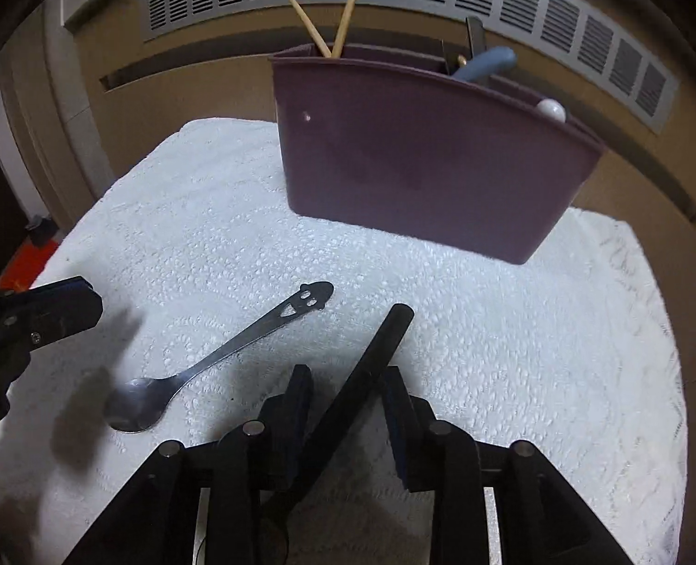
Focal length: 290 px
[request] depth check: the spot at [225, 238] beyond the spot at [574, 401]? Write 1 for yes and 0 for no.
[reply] 1
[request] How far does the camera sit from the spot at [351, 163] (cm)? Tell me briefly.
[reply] Maybe 14 cm.
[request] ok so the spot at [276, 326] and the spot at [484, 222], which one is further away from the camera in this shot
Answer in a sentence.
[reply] It's the spot at [484, 222].
